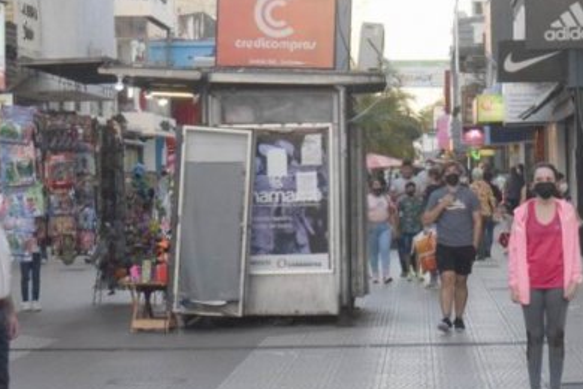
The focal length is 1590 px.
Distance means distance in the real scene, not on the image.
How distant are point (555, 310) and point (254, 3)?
6840 millimetres

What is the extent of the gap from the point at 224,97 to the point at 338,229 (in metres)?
1.88

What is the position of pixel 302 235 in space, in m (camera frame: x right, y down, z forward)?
(0.12, 0.44, 17.12)

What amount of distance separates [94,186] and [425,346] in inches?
249

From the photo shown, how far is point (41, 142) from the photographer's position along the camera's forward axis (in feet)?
66.6

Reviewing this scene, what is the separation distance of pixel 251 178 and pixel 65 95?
16.9 meters

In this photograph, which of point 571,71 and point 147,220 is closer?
point 147,220

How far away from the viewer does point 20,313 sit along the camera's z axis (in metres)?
19.9

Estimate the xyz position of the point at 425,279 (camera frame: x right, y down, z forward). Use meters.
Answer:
(2.04, 1.29, 24.22)

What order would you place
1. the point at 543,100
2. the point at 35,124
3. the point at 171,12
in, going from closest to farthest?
the point at 35,124 → the point at 543,100 → the point at 171,12

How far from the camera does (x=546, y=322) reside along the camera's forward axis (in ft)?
37.9

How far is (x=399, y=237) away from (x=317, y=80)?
878 cm

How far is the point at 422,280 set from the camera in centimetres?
2442

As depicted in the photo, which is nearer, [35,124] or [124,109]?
[35,124]

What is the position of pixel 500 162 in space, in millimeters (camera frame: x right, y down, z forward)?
(9338, -1439, 70943)

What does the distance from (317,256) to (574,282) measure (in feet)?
19.6

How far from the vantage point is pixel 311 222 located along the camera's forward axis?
17.1 metres

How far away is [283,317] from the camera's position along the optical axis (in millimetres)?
17446

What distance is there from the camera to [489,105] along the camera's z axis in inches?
1597

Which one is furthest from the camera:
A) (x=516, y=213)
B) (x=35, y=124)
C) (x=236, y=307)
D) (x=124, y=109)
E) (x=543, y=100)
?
(x=124, y=109)

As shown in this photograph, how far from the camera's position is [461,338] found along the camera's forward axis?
16.1 meters

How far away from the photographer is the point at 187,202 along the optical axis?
16.9 metres

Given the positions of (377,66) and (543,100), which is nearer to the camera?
(377,66)
